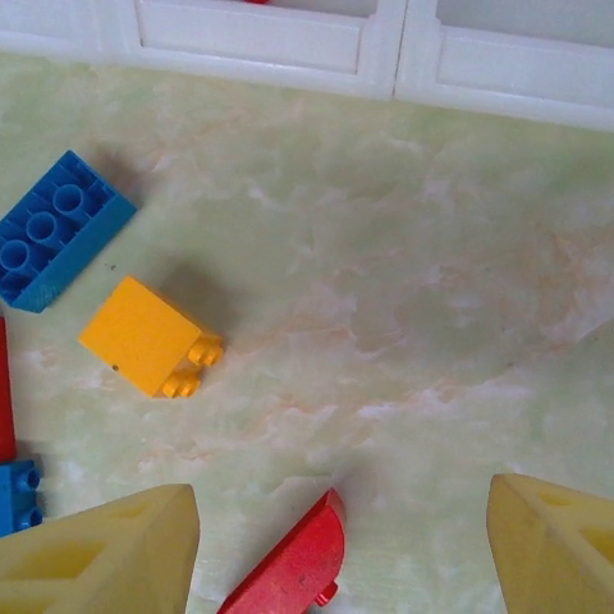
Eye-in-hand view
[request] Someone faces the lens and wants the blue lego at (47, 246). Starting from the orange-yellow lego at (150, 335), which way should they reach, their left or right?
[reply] right
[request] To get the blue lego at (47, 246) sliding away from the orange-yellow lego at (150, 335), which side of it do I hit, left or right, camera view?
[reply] right
